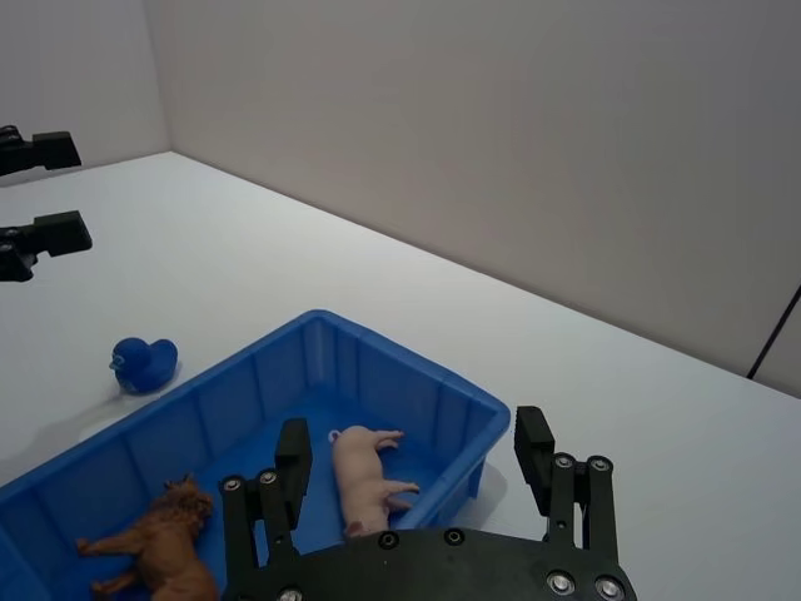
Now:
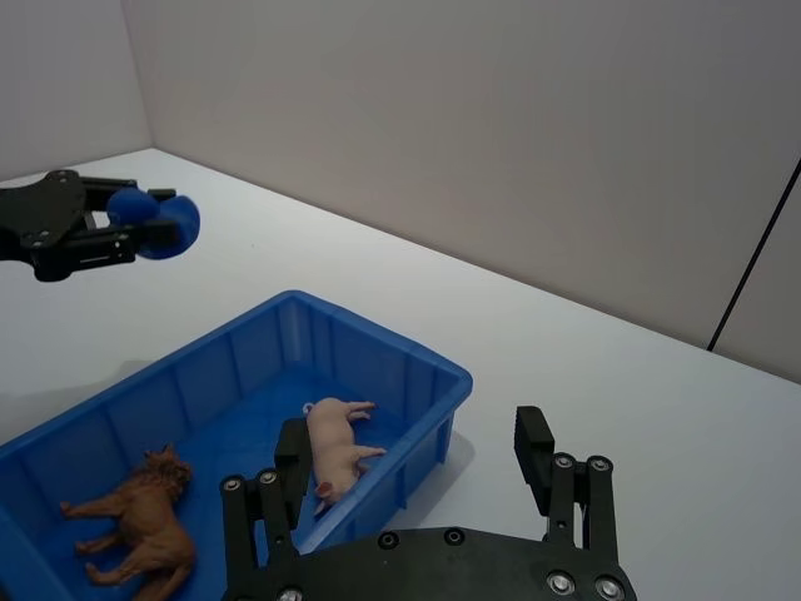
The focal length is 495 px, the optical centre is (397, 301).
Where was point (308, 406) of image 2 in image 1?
[334, 433]
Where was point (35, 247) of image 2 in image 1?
moved
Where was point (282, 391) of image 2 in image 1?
[305, 414]
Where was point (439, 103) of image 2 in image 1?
[469, 113]
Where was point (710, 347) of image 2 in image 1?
[750, 375]
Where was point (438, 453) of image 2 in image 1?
[470, 488]
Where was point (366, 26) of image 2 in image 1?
[394, 33]
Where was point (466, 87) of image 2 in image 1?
[498, 97]
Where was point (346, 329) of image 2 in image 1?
[374, 353]
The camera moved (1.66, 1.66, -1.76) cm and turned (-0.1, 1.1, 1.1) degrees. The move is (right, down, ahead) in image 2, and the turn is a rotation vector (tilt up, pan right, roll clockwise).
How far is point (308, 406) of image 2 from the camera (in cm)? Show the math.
Match in image 1: (334, 433)
Lens distortion: small
Without the rotation = (334, 433) rotated by (0.1, -1.1, -1.1) degrees = (327, 434)
Parallax in y = 434 - 406 = 28 px
Pixels from centre = 434 - 301 = 133 px
Depth = (focal length * move down - pixels from centre * move ahead) / parallax = (495 * 1.66 - 133 * (-1.76)) / 28 = (821.7 - (-234.08)) / 28 = 1055.78 / 28 = 37.7 cm
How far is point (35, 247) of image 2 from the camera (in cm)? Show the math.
Match in image 1: it moved, so can't triangulate
Depth by eye ≈ 27.5 cm
